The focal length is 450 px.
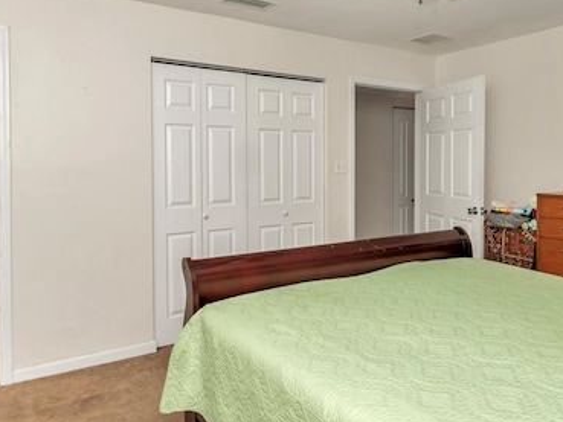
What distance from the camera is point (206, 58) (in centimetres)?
332

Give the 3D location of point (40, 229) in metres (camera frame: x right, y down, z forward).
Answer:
(-1.50, 0.10, 2.88)

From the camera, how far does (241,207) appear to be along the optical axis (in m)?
3.67

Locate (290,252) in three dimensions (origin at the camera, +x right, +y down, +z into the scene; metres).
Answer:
(0.05, 0.20, 2.30)

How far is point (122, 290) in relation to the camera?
3195 mm

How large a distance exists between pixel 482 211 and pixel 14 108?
357 centimetres

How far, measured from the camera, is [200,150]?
135 inches

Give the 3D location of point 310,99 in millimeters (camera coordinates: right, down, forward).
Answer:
(263, -1001, 3882)

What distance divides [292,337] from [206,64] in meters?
2.44

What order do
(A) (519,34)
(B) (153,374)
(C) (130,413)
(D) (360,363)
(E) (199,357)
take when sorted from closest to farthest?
1. (D) (360,363)
2. (E) (199,357)
3. (C) (130,413)
4. (B) (153,374)
5. (A) (519,34)

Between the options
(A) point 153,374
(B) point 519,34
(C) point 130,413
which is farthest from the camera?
(B) point 519,34

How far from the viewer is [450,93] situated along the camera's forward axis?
13.1ft

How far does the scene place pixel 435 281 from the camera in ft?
7.35

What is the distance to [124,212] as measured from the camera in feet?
10.3

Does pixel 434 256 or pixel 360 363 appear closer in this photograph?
pixel 360 363

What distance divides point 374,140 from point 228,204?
2746 millimetres

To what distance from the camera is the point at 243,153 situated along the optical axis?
3.62 meters

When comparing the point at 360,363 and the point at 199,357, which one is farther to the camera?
the point at 199,357

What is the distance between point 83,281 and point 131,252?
0.35 metres

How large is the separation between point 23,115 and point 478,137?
343cm

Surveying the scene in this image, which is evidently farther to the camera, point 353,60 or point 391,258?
point 353,60

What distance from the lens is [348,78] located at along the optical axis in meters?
3.99

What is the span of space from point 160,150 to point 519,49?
3.18 meters
